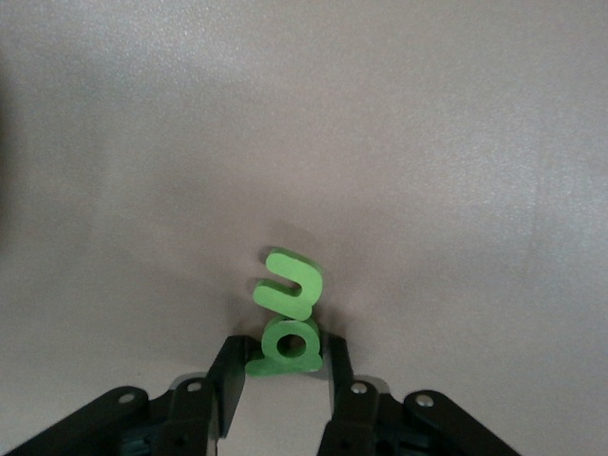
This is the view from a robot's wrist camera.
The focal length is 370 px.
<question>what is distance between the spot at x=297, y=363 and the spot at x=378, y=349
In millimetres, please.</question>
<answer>34 millimeters</answer>
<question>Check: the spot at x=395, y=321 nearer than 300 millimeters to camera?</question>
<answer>yes</answer>
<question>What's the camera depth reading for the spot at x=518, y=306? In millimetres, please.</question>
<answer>147 millimeters</answer>
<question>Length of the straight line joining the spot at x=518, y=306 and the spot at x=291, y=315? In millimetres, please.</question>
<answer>91 millimeters</answer>
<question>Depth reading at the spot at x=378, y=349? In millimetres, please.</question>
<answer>154 millimeters</answer>
